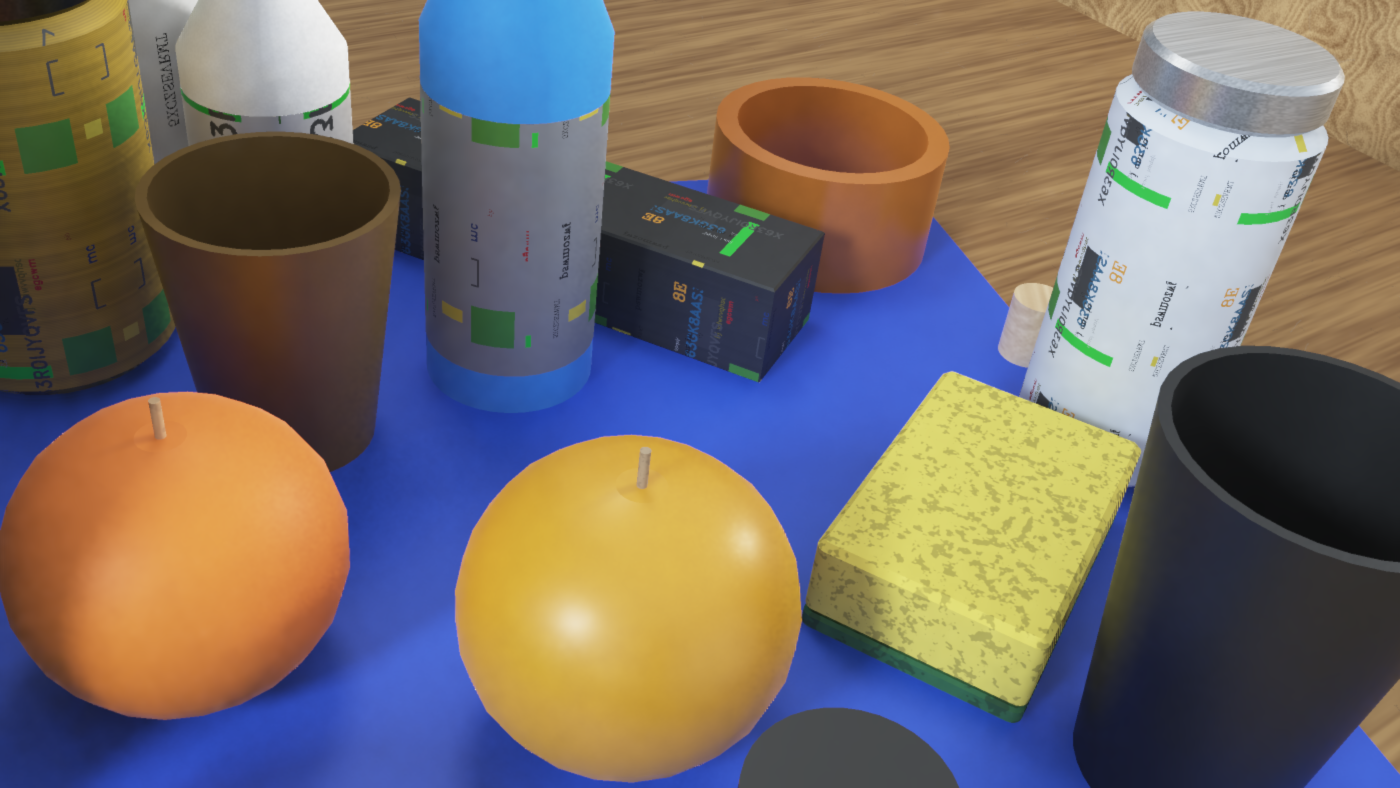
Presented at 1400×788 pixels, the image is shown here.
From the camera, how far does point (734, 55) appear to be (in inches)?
27.18

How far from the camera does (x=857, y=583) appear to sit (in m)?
0.353

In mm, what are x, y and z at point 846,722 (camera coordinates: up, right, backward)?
(-45, 20, -183)

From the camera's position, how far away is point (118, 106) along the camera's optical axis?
0.380 m

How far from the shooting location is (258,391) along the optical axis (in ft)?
1.218

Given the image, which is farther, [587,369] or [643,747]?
[587,369]

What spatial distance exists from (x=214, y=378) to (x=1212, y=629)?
0.268 metres

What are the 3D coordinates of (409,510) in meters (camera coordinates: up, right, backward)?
(-0.035, -0.086, -0.393)

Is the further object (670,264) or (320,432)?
(670,264)

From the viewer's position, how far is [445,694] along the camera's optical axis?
34.0cm

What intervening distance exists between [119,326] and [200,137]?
0.069 m

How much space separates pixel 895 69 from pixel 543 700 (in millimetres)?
496

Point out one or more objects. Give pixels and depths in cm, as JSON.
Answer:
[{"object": "jar", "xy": [1181, 212], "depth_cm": 37.1}]

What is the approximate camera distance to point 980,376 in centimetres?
48.0

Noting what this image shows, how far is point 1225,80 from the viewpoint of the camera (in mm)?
351

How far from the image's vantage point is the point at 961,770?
338 millimetres

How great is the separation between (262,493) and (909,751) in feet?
0.574

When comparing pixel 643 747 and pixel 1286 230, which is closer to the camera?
pixel 643 747
